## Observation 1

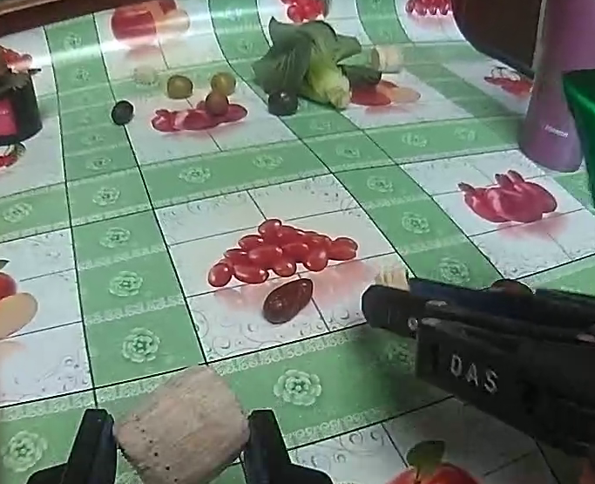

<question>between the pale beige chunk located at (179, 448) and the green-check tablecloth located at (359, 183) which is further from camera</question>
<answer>Of the pale beige chunk located at (179, 448) and the green-check tablecloth located at (359, 183), the more remote from the camera is the green-check tablecloth.</answer>
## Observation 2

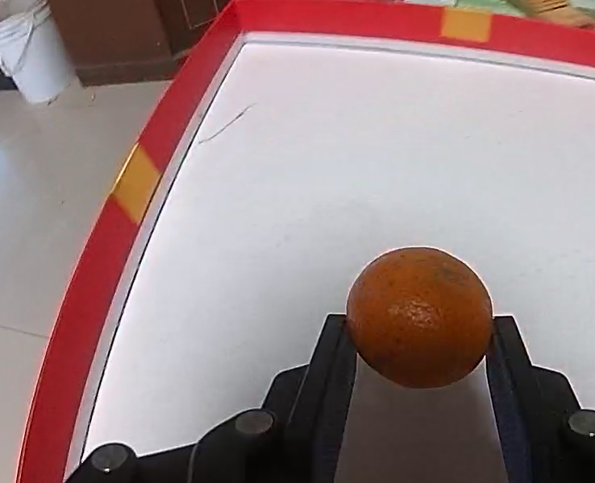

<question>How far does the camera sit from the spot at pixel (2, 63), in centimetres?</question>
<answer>The scene depth at the spot at pixel (2, 63) is 149.1cm.</answer>
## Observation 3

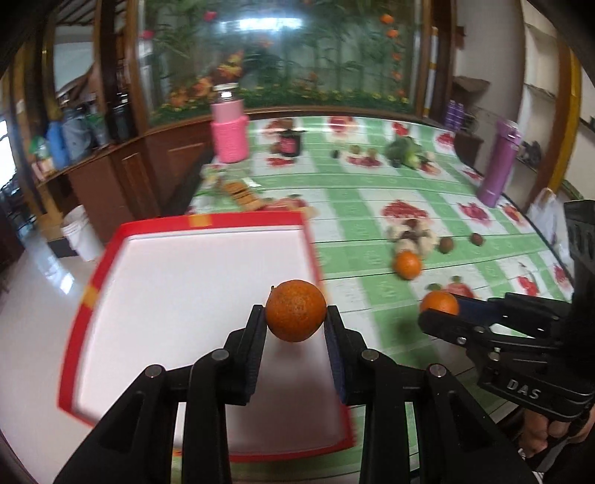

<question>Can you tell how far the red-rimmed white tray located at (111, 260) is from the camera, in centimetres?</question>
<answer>As far as I can tell, the red-rimmed white tray located at (111, 260) is 22.8cm from the camera.</answer>
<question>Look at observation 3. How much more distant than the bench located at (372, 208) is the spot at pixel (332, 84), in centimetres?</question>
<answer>The difference in camera distance, the spot at pixel (332, 84) minus the bench located at (372, 208), is 75.6cm.</answer>
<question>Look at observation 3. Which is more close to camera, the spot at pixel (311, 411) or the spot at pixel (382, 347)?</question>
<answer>Of the spot at pixel (311, 411) and the spot at pixel (382, 347), nearest the camera position is the spot at pixel (311, 411).</answer>
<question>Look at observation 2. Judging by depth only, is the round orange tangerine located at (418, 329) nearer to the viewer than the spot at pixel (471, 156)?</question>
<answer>Yes.</answer>
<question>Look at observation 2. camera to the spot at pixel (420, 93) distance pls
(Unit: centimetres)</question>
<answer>As far as I can tell, the spot at pixel (420, 93) is 22.3cm from the camera.</answer>
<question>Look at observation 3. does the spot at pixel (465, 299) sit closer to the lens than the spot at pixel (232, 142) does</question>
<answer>Yes.</answer>
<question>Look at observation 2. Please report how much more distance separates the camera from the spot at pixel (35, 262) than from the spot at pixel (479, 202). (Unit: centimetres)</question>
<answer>How much farther the spot at pixel (35, 262) is than the spot at pixel (479, 202) from the camera: 101.9cm.</answer>
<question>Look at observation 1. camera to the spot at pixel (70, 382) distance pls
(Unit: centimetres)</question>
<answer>Looking through the camera, the spot at pixel (70, 382) is about 24.4cm away.</answer>
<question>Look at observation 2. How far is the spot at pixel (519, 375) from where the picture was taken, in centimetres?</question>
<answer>The spot at pixel (519, 375) has a depth from the camera of 8.7cm.</answer>
